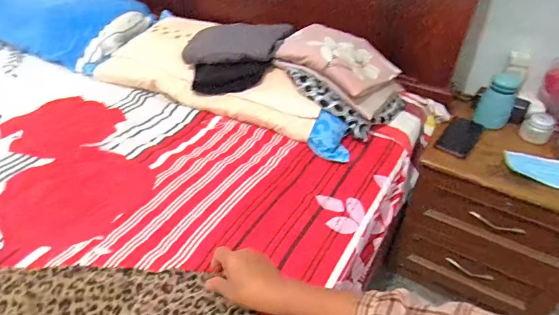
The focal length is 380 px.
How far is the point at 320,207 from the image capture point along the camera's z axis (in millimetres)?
711

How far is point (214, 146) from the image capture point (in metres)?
0.833

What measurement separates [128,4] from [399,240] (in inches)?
48.68

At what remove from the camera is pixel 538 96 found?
102.1 centimetres

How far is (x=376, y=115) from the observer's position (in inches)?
34.02

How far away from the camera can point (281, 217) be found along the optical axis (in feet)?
2.257

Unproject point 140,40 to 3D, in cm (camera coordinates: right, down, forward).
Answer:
(-41.1, -34.4, 112.7)

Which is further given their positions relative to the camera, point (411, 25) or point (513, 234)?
point (411, 25)

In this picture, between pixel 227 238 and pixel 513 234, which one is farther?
pixel 513 234

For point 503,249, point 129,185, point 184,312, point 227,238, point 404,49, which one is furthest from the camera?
point 404,49

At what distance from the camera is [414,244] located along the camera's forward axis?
103.7cm

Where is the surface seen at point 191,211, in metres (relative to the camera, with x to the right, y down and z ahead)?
(-0.159, 0.098, 0.689)

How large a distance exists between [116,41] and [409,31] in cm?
82.8

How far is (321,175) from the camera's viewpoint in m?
0.770

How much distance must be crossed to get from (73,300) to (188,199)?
243mm

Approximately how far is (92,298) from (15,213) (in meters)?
0.249

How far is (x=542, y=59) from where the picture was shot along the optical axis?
0.955 metres

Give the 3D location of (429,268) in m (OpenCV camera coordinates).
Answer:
(0.408, 0.302, 1.042)

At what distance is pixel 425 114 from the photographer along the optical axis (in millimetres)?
974

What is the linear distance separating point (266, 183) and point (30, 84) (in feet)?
2.458

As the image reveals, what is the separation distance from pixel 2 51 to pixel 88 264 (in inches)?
38.26

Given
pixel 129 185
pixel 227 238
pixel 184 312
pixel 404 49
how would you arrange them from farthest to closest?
pixel 404 49 → pixel 129 185 → pixel 227 238 → pixel 184 312

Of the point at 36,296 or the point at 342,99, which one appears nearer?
the point at 36,296
